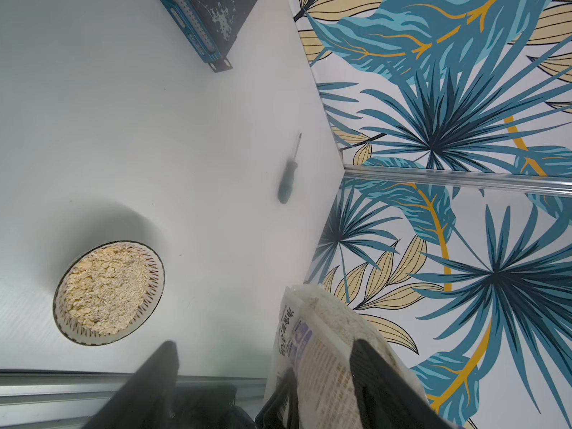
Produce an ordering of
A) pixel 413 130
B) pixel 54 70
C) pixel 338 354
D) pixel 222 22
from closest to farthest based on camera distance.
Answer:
pixel 338 354 < pixel 54 70 < pixel 222 22 < pixel 413 130

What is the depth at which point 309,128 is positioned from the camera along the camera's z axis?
67.1 centimetres

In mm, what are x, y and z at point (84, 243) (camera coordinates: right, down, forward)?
(-246, 33, 269)

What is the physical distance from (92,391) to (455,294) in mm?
789

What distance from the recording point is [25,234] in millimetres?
224

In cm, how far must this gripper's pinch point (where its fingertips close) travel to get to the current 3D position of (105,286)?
26.2

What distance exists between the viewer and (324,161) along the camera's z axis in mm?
781

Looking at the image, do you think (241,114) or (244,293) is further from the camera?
(244,293)

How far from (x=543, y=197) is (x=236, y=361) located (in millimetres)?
879

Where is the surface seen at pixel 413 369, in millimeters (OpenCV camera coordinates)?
(311, 360, 630)

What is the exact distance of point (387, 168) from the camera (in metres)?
0.895

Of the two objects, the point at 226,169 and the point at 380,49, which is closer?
the point at 226,169

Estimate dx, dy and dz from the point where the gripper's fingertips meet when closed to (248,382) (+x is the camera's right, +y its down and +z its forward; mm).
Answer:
(-90, 362, 529)

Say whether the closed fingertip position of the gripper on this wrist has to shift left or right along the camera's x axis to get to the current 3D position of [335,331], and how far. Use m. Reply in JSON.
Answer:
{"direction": "right", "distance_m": 0.052}

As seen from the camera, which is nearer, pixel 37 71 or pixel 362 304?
pixel 37 71

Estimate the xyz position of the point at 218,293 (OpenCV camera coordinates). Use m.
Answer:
(-0.138, 0.151, 0.479)

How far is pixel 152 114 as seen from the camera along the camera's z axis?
312 millimetres

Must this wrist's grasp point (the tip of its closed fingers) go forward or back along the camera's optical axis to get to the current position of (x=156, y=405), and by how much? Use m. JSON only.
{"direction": "back", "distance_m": 0.020}

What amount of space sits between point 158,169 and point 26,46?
167 mm

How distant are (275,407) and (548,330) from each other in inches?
25.50

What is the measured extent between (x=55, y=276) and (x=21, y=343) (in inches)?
2.79

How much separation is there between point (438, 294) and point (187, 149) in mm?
707

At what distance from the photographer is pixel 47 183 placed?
9.15 inches

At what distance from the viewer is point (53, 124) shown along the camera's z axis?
9.01 inches

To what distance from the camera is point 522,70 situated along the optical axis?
513mm

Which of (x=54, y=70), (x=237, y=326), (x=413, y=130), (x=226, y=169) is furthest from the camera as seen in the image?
(x=413, y=130)

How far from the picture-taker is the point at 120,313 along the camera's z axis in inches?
10.46
